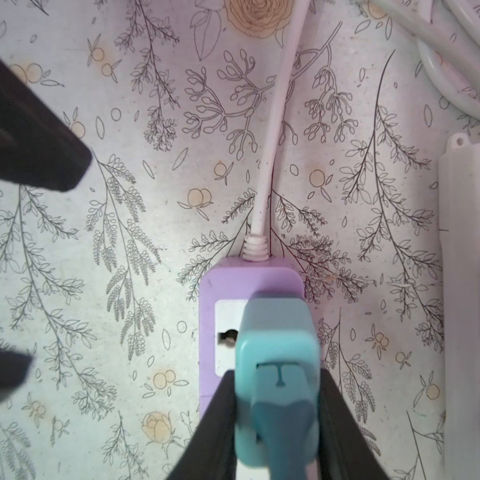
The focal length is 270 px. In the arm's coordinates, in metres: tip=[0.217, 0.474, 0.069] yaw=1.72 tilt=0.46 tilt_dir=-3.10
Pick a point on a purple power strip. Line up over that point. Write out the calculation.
Purple power strip: pixel (238, 279)
Going straight down, the gripper lands at: (279, 389)
Offset right in the picture: about -0.017 m
Offset up in the picture: about 0.032 m
Picture right, in the arm's axes = (cos(yaw), sin(yaw)) = (cos(1.72), sin(1.72)) = (-0.149, 0.989)
Picture up, in the arm's axes = (-sin(yaw), cos(yaw)) = (-0.989, -0.149)
Move = offset right * picture right + offset up * picture up = -0.017 * (-0.149, 0.989) + 0.032 * (-0.989, -0.149) = (-0.029, -0.022) m
Goal = tip + move = (0.217, 0.474) + (-0.029, -0.022) = (0.188, 0.452) m
Distance to move = sqrt((-0.029)^2 + (-0.022)^2) = 0.036 m
Already lined up (within 0.02 m)? 0.036 >= 0.02, so no
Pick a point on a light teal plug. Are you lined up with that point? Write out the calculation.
Light teal plug: pixel (278, 344)
Going straight down, the gripper lands at: (279, 389)
Offset right in the picture: about -0.001 m
Offset up in the picture: about 0.021 m
Picture right, in the arm's axes = (cos(yaw), sin(yaw)) = (cos(1.72), sin(1.72)) = (-0.149, 0.989)
Picture up, in the arm's axes = (-sin(yaw), cos(yaw)) = (-0.989, -0.149)
Move = offset right * picture right + offset up * picture up = -0.001 * (-0.149, 0.989) + 0.021 * (-0.989, -0.149) = (-0.021, -0.004) m
Goal = tip + move = (0.217, 0.474) + (-0.021, -0.004) = (0.196, 0.470) m
Distance to move = sqrt((-0.021)^2 + (-0.004)^2) = 0.021 m
Lined up (within 0.02 m)? 0.021 >= 0.02, so no
